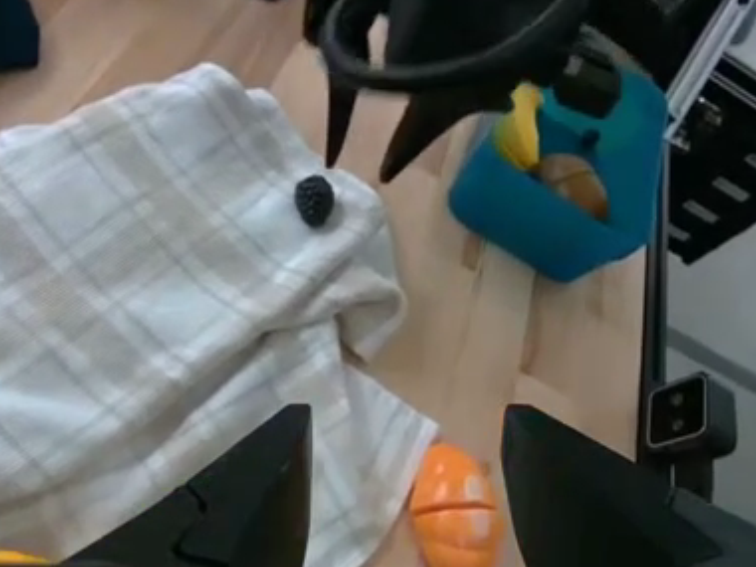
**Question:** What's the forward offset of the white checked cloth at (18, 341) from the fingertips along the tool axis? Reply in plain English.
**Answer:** Estimated 16.2 cm.

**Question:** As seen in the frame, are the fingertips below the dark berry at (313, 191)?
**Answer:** Yes.

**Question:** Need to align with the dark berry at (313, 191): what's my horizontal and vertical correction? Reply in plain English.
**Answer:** Translate 3.7 cm to the left and 0.3 cm up.

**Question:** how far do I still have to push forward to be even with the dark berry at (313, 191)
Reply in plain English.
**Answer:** Estimated 26.4 cm.

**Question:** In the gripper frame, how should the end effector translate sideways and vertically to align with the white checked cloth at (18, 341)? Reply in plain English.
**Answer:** To line the gripper up with the white checked cloth at (18, 341) in its own frame, it should move 15.9 cm to the left and 4.6 cm down.

